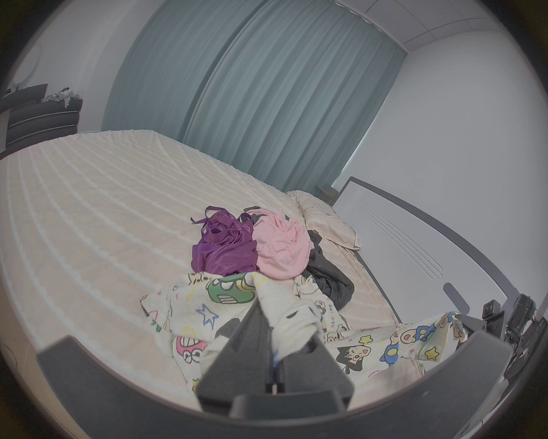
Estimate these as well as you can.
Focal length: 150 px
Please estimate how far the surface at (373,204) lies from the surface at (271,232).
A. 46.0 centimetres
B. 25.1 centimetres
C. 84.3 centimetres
C
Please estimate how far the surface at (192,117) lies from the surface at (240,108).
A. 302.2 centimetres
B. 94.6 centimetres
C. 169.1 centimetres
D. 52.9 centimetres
D
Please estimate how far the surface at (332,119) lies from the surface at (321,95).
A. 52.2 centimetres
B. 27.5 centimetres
B
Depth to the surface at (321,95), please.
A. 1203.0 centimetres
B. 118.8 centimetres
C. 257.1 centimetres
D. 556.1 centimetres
B
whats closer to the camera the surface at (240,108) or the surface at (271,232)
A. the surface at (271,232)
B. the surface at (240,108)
A
